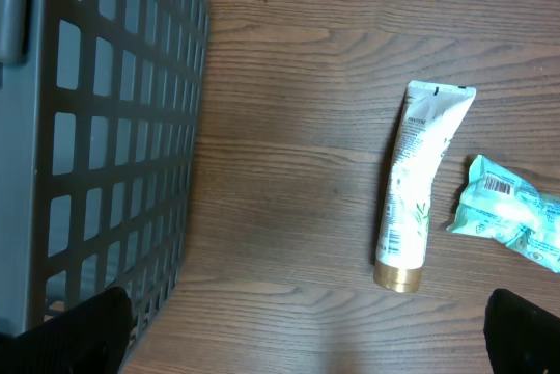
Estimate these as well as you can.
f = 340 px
Identify whether the end effector should move up or down in the wrist image to point at the grey basket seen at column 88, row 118.
I'd say up.
The teal packet - right of the hand or not? (Y/N)
Y.
How far forward, along the gripper's axis, is the grey basket from the tips of the jaws in inches?
Approx. 3.2in.
Is the grey basket sitting left or right of the fingertips?
Left, as far as I can tell.
Could you estimate how far the teal packet is from the camera in inches?
It's roughly 12.7in from the lens.
